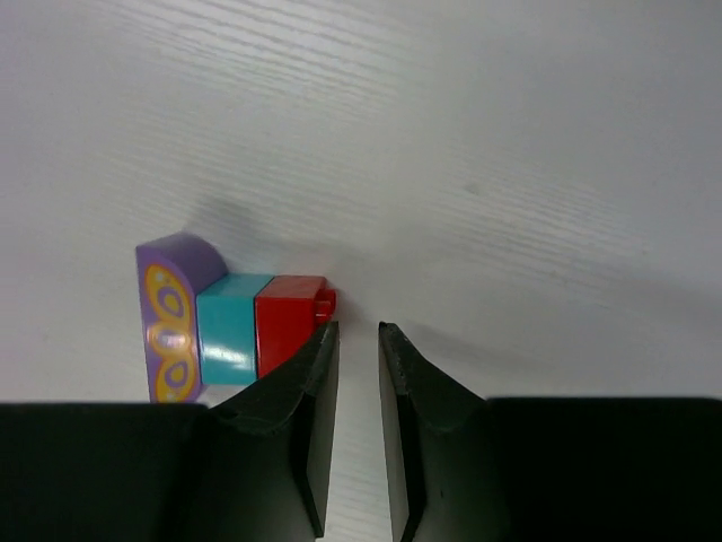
**Give me the range from the camera to point 713,183. [inches] No need to be exact. Number only.**
6

**For point 84,417 and point 464,226, whose distance to the camera is larger?**
point 464,226

**the depth at point 546,385 in inches? No need to be exact. Number only.**
7

**What's the depth to point 191,395 in inches? No need to be exact. Number only.**
6

